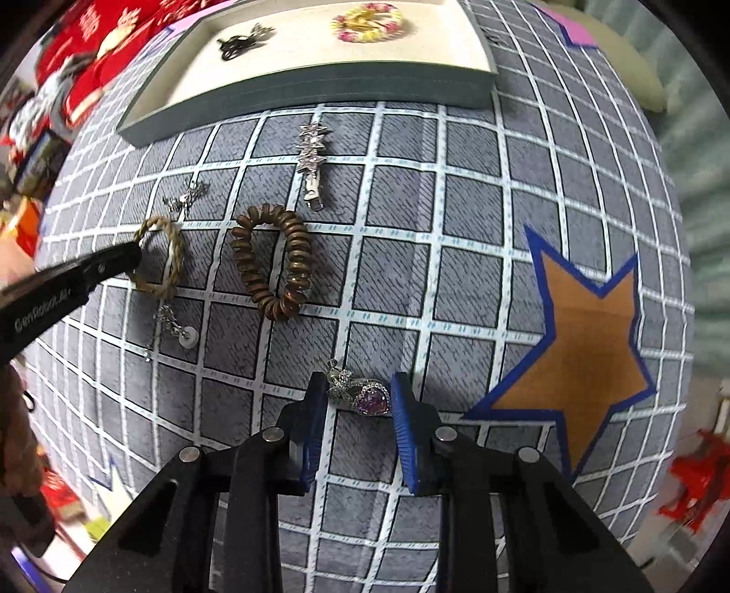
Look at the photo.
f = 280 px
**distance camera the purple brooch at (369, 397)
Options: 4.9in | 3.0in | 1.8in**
4.9in

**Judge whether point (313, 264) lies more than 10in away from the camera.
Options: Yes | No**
No

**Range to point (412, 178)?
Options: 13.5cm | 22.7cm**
13.5cm

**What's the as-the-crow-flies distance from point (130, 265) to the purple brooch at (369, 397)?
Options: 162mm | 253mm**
162mm

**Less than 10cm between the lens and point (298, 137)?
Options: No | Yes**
No

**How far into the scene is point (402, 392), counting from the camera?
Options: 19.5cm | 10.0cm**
10.0cm

